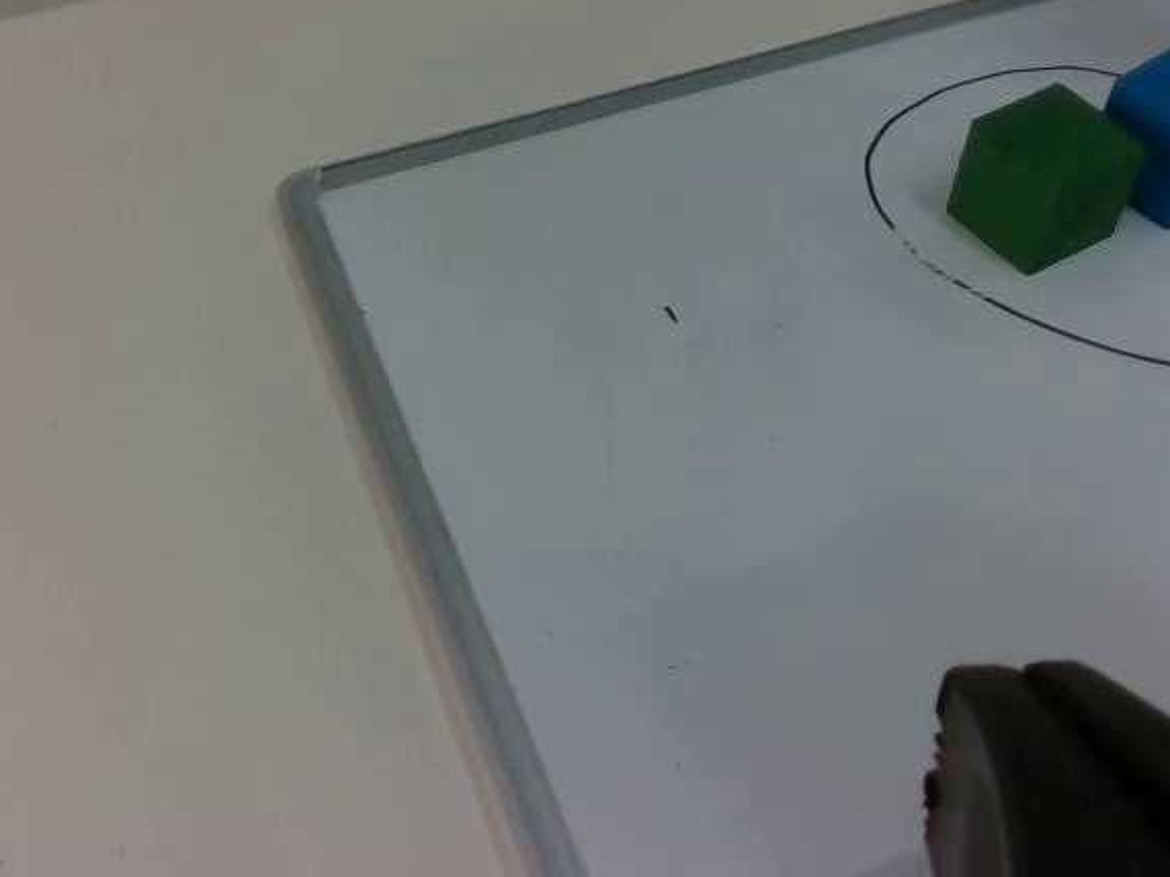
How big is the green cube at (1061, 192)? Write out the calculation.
Physical size ≈ 7.8 cm
Opposite edges: (972, 123), (1112, 231)
Size in pixels = √((1112 - 972)² + (231 - 123)²) = 177 px
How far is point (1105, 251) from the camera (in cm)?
54.0
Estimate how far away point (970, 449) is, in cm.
47.4
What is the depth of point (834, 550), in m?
0.447
